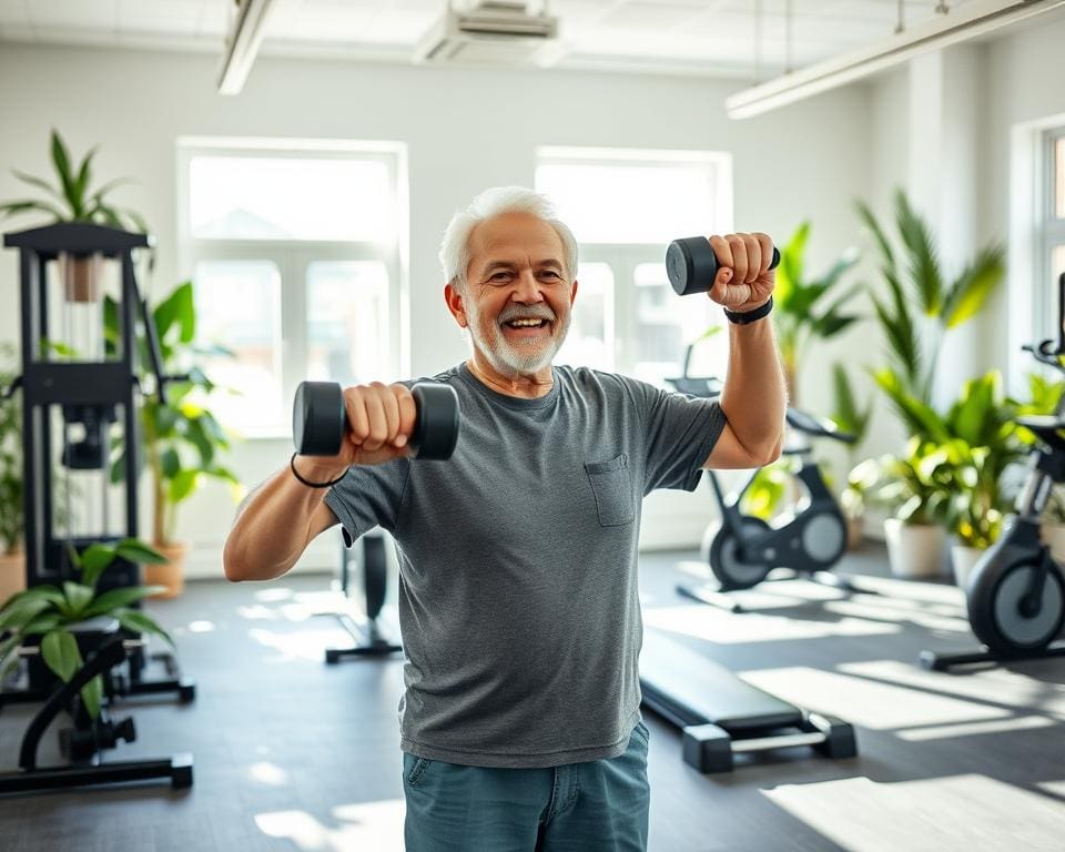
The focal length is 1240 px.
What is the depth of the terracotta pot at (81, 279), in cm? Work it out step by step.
Opposite edges: (81, 256), (81, 303)
Actual span ≈ 17.2 cm
Apparent span = 303 - 256 = 47 px
Distance from the camera = focal length × actual span / apparent span = 1240 × 17.2 / 47 = 453.8 cm
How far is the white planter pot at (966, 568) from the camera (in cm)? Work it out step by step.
Opposite edges: (962, 545), (963, 589)
Actual span ≈ 23.0 cm
Apparent span = √((963 - 962)² + (589 - 545)²) = 44 px
Distance from the camera = focal length × actual span / apparent span = 1240 × 23.0 / 44 = 648.2 cm
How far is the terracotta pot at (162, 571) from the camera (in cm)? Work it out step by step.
Opposite edges: (164, 543), (164, 599)
Actual span ≈ 30.0 cm
Apparent span = 599 - 543 = 56 px
Distance from the camera = focal length × actual span / apparent span = 1240 × 30.0 / 56 = 664.3 cm
